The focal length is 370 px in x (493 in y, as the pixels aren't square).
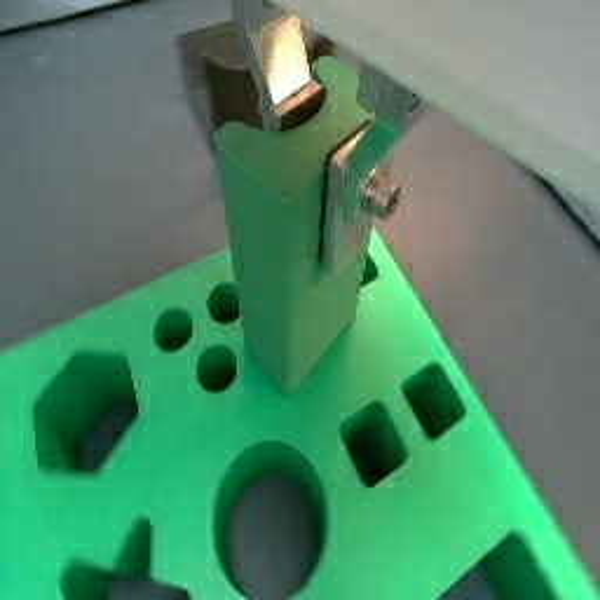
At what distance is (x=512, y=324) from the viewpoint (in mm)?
274

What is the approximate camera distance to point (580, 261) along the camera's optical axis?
303 millimetres

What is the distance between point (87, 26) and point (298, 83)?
1.346 feet

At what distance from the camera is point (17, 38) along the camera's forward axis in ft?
1.312

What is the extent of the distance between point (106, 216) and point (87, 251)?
0.095 ft

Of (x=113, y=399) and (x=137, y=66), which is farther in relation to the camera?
(x=137, y=66)

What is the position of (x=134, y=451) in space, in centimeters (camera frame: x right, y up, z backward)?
(-7.5, -5.3, -17.4)

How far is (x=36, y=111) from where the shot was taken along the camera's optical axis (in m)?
0.351

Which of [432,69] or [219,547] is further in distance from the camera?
[219,547]

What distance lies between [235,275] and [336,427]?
76 mm

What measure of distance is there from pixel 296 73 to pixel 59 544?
0.174 metres

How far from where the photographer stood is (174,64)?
0.394 metres

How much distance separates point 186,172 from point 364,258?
0.679 feet

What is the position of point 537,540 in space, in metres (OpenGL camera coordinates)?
(0.113, -0.082, -0.167)

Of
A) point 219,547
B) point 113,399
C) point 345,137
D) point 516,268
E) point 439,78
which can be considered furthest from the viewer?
point 516,268

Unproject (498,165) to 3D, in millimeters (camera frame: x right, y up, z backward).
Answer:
(196, 99, -348)

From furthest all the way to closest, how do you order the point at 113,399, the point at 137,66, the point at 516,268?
the point at 137,66 → the point at 516,268 → the point at 113,399

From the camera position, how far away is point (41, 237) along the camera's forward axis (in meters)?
0.287

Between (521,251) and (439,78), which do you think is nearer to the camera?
(439,78)

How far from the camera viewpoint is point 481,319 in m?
0.274

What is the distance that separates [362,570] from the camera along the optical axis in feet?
0.519

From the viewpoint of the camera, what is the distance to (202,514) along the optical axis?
0.539 ft

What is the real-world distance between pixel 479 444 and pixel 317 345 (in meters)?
0.090
